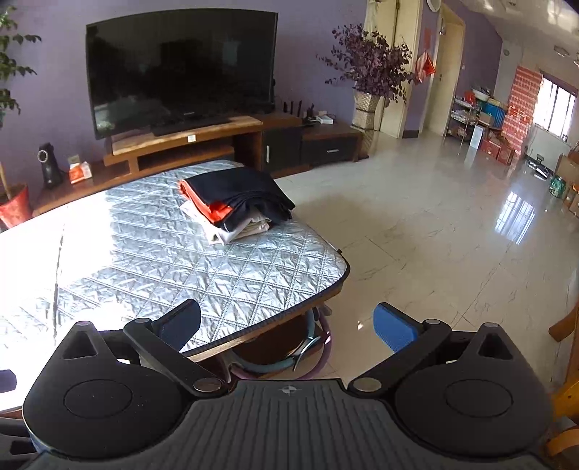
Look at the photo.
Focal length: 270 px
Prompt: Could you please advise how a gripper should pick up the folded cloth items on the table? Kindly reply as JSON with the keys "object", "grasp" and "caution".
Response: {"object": "folded cloth items", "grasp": "pinch the top layer gently from above, or support the whole pile from beneath", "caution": "lift slowly so the layers do not slide apart or drag the table cover"}

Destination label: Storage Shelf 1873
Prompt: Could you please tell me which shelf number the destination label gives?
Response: Shelf 1873

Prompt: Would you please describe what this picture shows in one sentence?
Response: A robot's gripper faces a table with a shiny quilted cover and a pile of folded cloth, in a room with purple walls, a large TV on a low cabinet, and a glossy tiled floor stretching into the background.

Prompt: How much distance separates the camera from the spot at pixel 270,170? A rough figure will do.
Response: 166 cm

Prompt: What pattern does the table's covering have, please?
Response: A quilted, diamond-like pattern

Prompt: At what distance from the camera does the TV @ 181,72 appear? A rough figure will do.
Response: 113 cm

